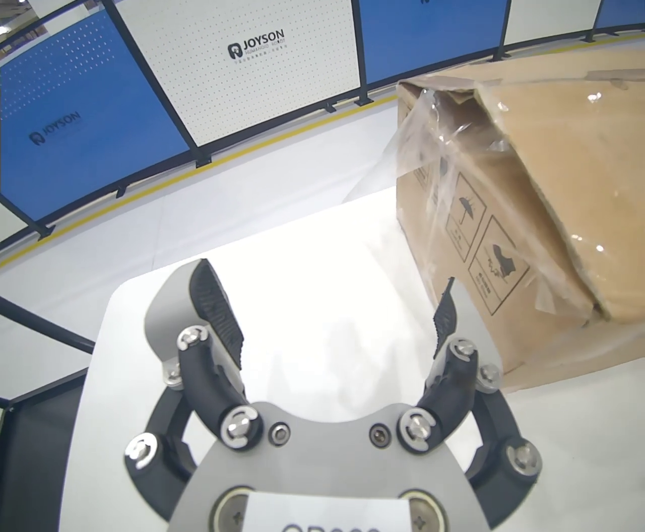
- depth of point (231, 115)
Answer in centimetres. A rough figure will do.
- about 182 centimetres
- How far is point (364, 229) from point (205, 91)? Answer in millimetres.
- about 2008 millimetres
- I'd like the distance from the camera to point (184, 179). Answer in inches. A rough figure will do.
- about 73 inches
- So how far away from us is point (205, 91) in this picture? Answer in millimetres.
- about 1650 millimetres
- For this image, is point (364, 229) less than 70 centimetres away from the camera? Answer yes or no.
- yes
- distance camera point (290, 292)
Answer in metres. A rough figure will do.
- about 0.30 metres
